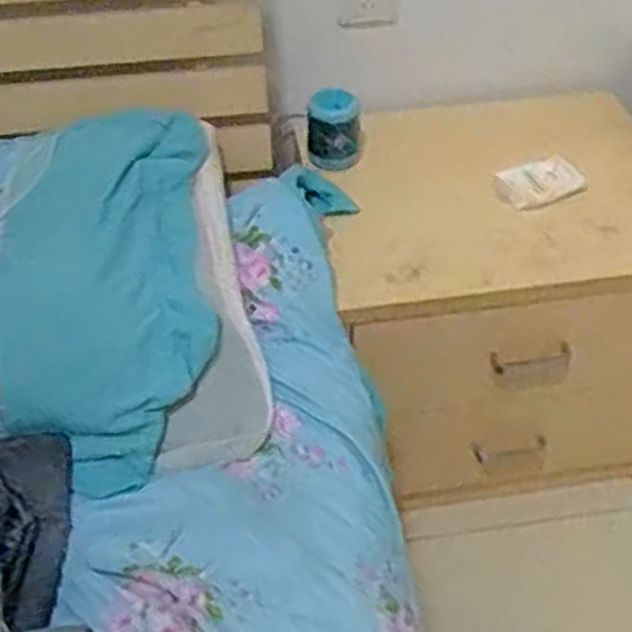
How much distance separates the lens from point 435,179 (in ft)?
3.736

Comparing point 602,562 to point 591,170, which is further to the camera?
point 602,562

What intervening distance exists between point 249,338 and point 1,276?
10.16 inches

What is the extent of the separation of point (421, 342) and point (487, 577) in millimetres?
631

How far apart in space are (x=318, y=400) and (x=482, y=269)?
268mm

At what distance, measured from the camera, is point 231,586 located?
2.545ft

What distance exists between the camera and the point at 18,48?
3.250 ft

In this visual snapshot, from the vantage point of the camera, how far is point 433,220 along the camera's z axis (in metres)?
1.104

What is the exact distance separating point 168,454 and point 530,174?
58.5 cm

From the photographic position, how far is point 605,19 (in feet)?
4.006

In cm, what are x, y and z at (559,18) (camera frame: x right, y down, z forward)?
(34.7, -42.4, 122.7)

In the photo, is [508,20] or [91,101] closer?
[91,101]

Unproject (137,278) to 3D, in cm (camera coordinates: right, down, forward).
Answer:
(-17.8, -3.8, 88.7)

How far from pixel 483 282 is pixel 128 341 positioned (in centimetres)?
41.2

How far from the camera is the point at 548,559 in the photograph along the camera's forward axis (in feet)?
4.903

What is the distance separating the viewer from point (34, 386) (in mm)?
857

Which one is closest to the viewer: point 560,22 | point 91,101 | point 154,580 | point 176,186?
point 154,580

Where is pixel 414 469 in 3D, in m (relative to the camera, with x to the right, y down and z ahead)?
(0.132, 0.203, 1.184)

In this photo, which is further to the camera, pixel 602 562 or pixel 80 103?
pixel 602 562

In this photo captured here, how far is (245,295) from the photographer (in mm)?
950

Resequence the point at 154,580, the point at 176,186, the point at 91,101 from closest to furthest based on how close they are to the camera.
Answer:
the point at 154,580, the point at 176,186, the point at 91,101

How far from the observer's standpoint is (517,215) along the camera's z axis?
1089 mm

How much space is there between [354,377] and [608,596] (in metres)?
0.809
